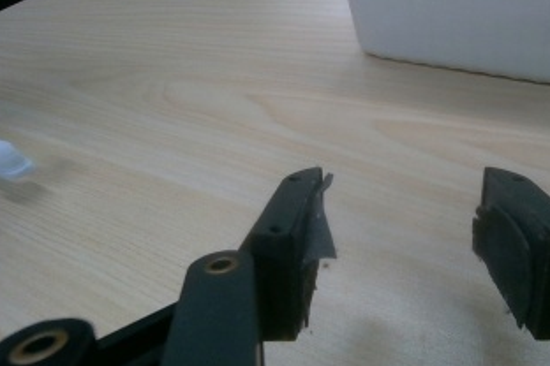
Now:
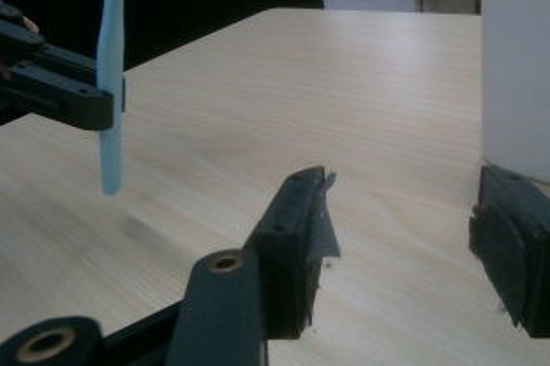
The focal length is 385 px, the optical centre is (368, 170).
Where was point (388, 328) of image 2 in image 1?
[244, 210]
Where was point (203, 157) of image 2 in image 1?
[74, 87]
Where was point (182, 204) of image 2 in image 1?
[45, 134]
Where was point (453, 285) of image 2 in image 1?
[314, 164]
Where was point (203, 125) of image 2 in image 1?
[78, 57]
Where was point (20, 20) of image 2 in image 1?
out of view
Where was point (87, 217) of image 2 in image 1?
out of view
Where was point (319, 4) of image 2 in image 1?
out of view
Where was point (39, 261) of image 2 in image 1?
out of view
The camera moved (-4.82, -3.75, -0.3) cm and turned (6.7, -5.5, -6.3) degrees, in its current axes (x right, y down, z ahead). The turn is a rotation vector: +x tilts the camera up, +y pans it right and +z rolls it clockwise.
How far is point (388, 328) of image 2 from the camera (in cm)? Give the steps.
In image 1: (244, 210)
Lens distortion: small
With the camera's turn undone = (244, 210) rotated by (-6.7, 5.5, 6.3) degrees = (276, 243)
Parallax in x = 276 − 388 = -112 px
Pixels from centre = 276 − 368 = -92 px
Depth = (focal length × move right − pixels from centre × move ahead) / parallax = (385 × (-4.82) − (-92) × (-0.3)) / (-112) = (-1855.7 − 27.6) / (-112) = -1883.3 / (-112) = 16.8 cm
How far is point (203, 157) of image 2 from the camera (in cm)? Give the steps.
In image 1: (74, 87)
Lens distortion: small
With the camera's turn undone = (74, 87) rotated by (-6.7, 5.5, 6.3) degrees = (141, 110)
Parallax in x = 141 − 203 = -62 px
Pixels from centre = 141 − 368 = -227 px
Depth = (focal length × move right − pixels from centre × move ahead) / parallax = (385 × (-4.82) − (-227) × (-0.3)) / (-62) = (-1855.7 − 68.1) / (-62) = -1923.8 / (-62) = 31.0 cm
